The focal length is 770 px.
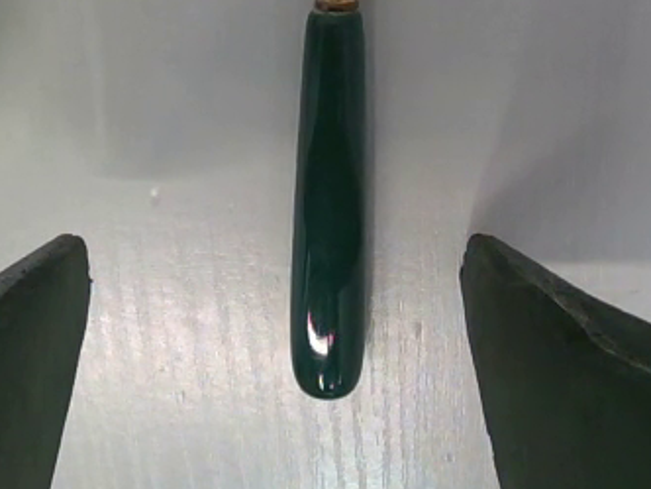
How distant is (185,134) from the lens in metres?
0.152

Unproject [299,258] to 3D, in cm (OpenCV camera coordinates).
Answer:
(-0.5, 0.2, 15.3)

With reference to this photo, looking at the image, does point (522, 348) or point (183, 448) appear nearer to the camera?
point (522, 348)

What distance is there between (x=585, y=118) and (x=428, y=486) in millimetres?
92

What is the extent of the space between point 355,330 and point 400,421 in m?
0.028

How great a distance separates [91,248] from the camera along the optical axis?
16.8 centimetres

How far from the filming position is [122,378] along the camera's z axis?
184 millimetres

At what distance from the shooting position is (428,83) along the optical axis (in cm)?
13.9

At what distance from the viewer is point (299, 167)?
14.5 centimetres

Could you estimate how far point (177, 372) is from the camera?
18.0 centimetres

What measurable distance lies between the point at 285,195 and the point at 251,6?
3.8 centimetres

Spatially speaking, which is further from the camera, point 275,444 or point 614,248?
point 275,444

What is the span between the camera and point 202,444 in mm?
189

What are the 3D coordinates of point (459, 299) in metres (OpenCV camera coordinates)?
(0.027, 0.011, 0.158)

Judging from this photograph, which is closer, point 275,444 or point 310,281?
point 310,281

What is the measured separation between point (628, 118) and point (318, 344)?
0.241 ft

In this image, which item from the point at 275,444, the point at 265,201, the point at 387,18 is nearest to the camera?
the point at 387,18

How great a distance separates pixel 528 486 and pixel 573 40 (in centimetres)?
7.3

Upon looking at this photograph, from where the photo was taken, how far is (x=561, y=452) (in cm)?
10.4

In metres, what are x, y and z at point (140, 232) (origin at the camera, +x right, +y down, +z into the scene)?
(-0.040, -0.003, 0.164)

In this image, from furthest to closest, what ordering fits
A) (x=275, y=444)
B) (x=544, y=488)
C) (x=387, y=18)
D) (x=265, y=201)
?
1. (x=275, y=444)
2. (x=265, y=201)
3. (x=387, y=18)
4. (x=544, y=488)

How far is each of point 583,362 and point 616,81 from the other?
0.060 metres

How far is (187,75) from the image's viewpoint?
146 millimetres
